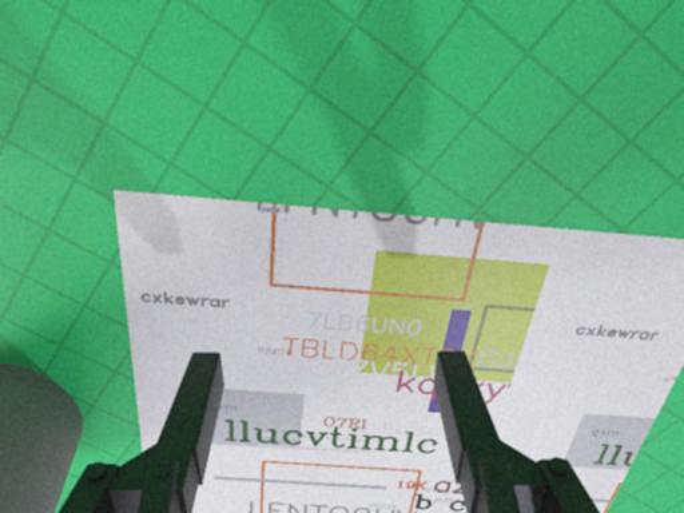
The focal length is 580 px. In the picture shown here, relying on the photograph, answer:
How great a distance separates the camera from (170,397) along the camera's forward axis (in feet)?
0.749

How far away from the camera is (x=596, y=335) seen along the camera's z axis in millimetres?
214

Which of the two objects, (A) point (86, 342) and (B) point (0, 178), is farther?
(A) point (86, 342)

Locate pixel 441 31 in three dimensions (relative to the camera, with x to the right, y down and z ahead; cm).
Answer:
(2.8, -6.2, 16.0)

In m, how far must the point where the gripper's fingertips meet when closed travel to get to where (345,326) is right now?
0.035

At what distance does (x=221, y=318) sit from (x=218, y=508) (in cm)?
10.8

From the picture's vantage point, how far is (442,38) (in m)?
0.161

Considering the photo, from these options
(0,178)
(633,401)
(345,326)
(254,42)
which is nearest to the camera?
(254,42)

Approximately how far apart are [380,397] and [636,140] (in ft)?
0.425

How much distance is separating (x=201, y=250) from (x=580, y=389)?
6.12 inches

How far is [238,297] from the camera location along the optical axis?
0.670 feet

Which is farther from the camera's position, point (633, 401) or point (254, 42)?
point (633, 401)

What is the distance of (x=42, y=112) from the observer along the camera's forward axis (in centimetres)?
17.1

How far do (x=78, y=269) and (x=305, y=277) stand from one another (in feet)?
0.256

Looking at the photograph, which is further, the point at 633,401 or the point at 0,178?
the point at 633,401

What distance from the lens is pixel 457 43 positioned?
0.161 meters

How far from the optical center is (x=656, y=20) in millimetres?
159

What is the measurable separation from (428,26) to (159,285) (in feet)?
0.400

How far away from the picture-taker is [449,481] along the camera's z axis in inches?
10.05

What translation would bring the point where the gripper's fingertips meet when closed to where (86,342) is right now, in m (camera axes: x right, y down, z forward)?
(-0.091, -0.003, 0.036)

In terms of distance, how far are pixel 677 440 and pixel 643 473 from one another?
23mm

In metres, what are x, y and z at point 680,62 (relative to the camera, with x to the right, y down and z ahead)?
(0.097, -0.055, 0.164)

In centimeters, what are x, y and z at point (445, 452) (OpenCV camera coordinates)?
(4.4, 8.3, 24.6)

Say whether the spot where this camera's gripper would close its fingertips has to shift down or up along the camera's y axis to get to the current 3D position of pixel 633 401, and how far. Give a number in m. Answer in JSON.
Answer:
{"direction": "down", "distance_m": 0.024}

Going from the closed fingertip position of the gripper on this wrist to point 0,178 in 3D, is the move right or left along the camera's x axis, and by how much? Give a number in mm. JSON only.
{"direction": "left", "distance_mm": 103}

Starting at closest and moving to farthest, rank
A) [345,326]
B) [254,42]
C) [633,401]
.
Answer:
[254,42] < [345,326] < [633,401]

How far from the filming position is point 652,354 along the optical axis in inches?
8.62
